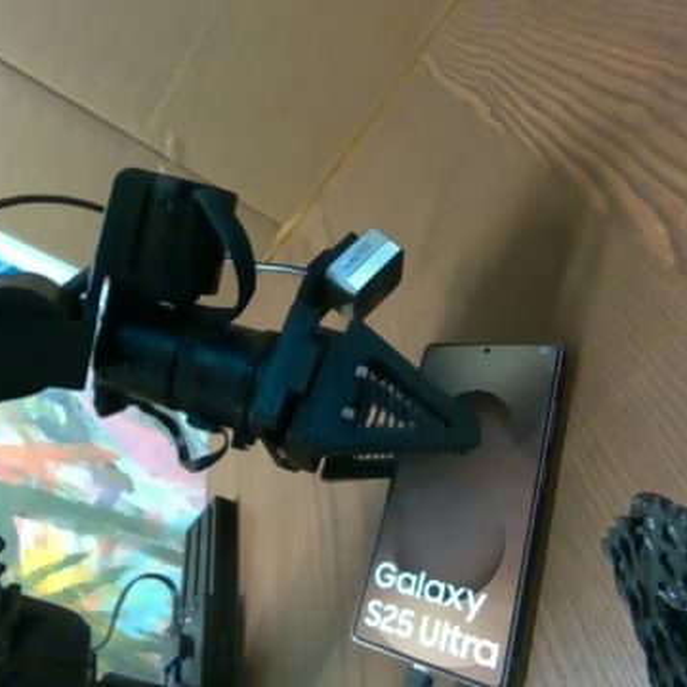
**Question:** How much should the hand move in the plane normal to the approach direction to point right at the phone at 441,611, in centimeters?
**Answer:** right: 7.2, down: 16.6

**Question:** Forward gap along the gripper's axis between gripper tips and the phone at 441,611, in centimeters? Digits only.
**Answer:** 14.0

